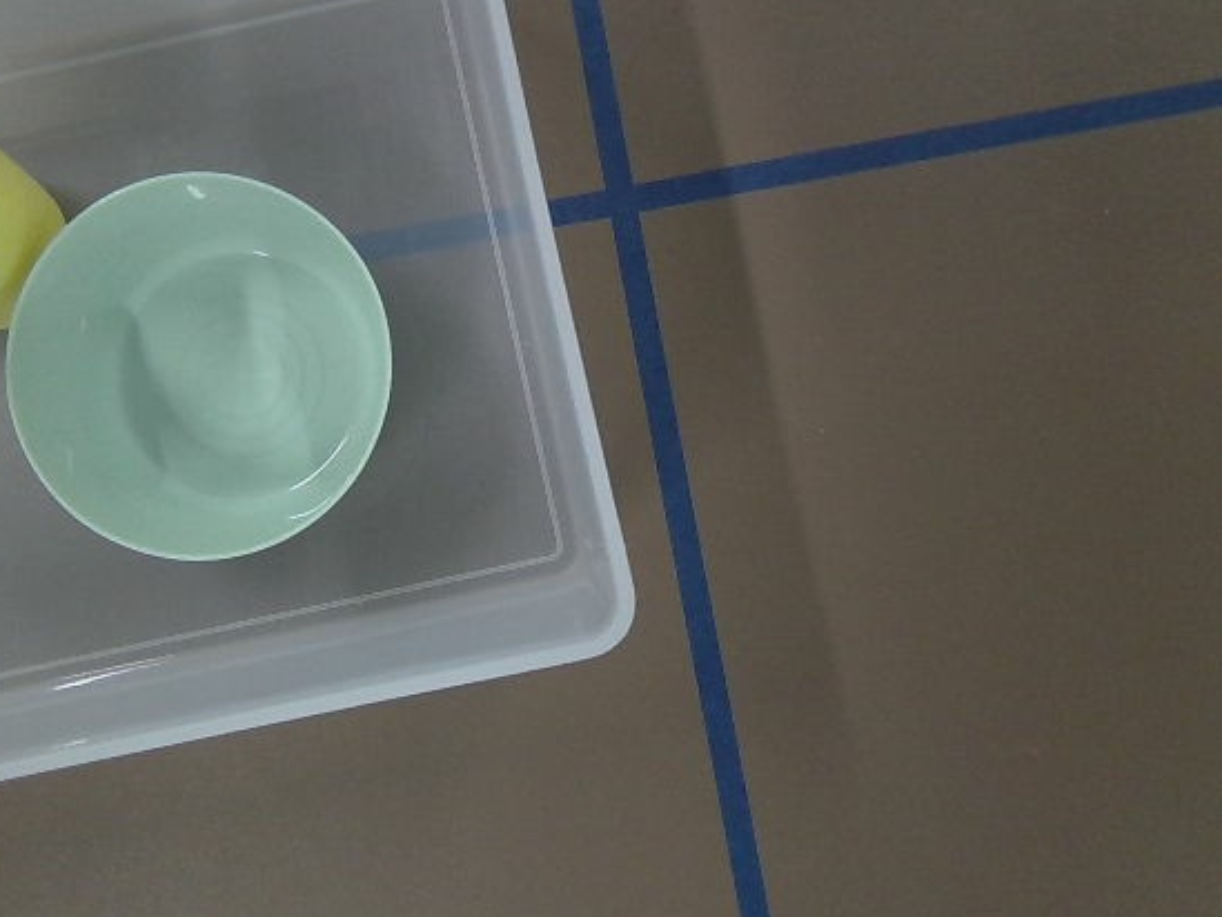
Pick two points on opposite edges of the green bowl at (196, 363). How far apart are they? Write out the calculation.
Physical size ≈ 11.9 cm
Edge pixels: (198, 174), (198, 561)
Size in the image = 561 - 174 = 387 px
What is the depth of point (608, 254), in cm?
36.2
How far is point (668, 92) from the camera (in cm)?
36.3
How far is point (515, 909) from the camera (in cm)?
35.5
